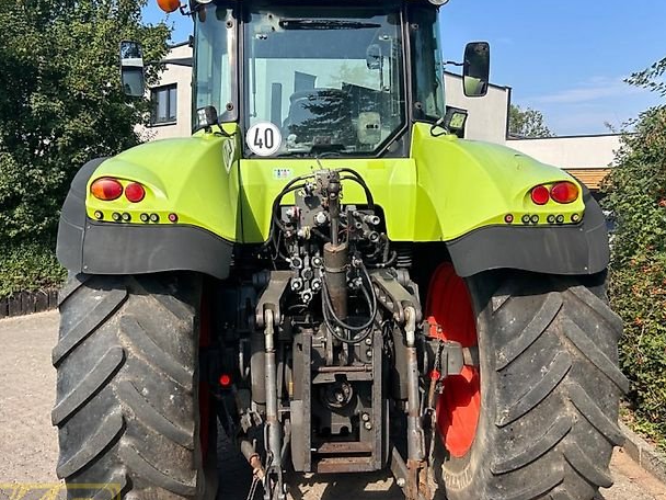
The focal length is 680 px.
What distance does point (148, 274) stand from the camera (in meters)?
2.79

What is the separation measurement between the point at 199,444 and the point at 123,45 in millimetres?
2542

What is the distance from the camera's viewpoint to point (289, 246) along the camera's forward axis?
134 inches

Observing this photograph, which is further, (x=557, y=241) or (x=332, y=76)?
(x=332, y=76)

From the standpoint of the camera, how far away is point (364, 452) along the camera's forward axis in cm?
310

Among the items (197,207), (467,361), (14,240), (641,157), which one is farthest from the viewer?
(14,240)

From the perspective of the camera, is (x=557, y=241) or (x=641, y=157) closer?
(x=557, y=241)

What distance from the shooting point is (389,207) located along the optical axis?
11.6ft

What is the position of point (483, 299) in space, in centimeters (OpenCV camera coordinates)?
(65, 21, 295)

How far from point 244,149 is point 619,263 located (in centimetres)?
358

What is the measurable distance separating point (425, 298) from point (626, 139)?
154 inches

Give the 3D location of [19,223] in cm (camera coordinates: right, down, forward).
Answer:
(-482, -41, 1037)

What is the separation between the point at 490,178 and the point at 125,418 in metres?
1.78

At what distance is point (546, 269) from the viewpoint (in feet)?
9.10

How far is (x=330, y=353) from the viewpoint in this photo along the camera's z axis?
3.08 metres

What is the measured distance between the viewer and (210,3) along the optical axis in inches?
145

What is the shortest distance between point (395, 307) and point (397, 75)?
1419 millimetres

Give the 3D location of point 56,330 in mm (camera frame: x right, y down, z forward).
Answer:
(-3588, 1044, 8768)

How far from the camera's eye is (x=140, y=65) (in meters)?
4.13

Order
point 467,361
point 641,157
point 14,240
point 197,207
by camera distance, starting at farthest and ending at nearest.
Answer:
point 14,240 > point 641,157 > point 467,361 > point 197,207

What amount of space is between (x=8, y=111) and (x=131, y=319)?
9247 millimetres

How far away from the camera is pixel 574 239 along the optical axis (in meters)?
2.83
